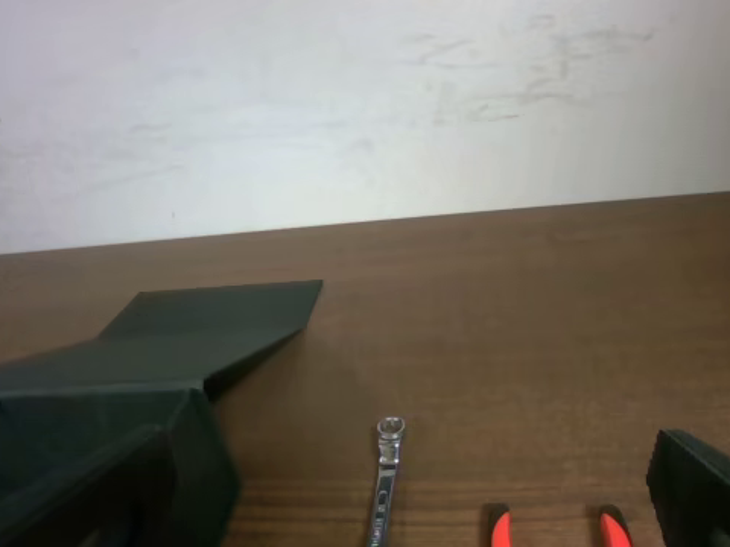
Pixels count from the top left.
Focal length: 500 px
Left or right of the claw is the silver wrench?
Left.
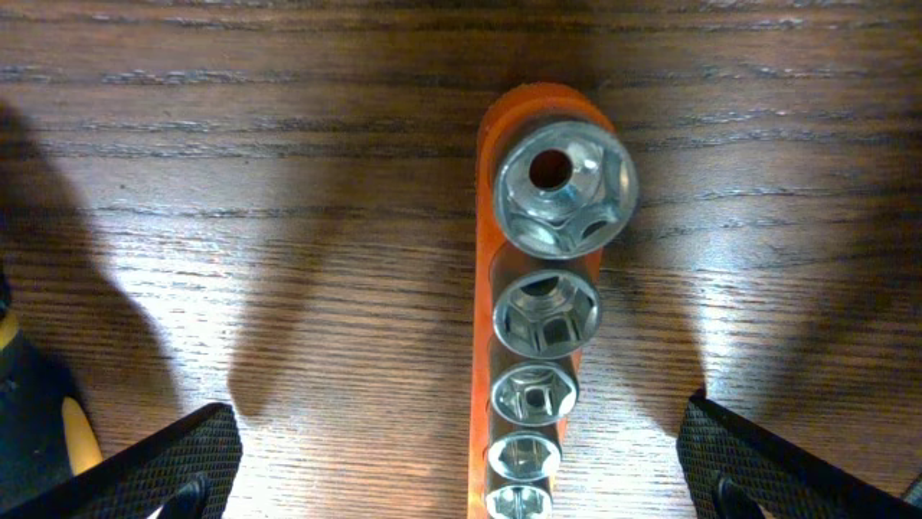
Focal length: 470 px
Left or right of the claw is the orange socket rail?
Right.
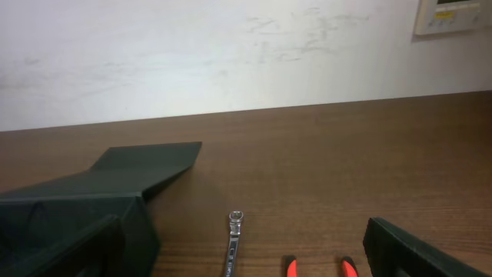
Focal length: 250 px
Left or right of the claw is the silver wrench?
Left.
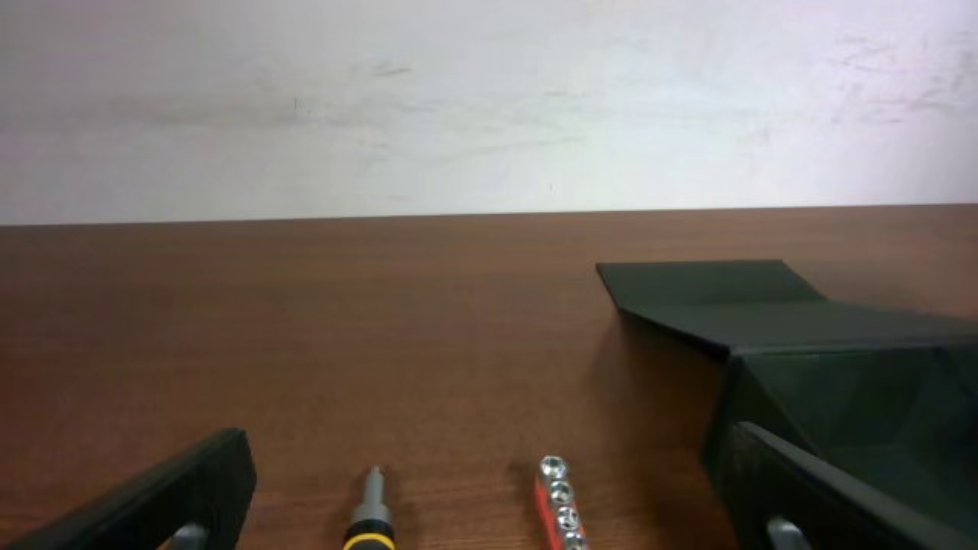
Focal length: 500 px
Left or right of the claw is the screwdriver?
Left.
